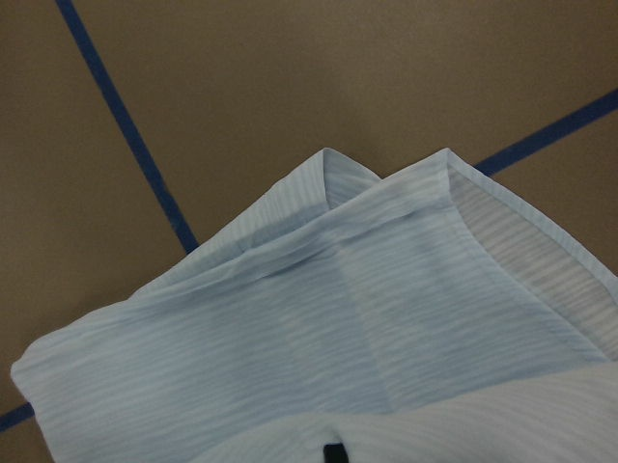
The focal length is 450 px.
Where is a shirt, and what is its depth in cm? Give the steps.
Location: (319, 328)
Edges: (17, 362), (566, 232)
Size in the image = √((566 − 17)² + (362 − 232)²) = 564 px
Actual size ≈ 33.9 cm
Distance from the camera = focal length × actual size / size in the image = 450 × 33.9 / 564 = 27.0 cm
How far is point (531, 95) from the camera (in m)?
0.247
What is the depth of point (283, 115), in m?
0.268
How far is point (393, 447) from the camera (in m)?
0.161
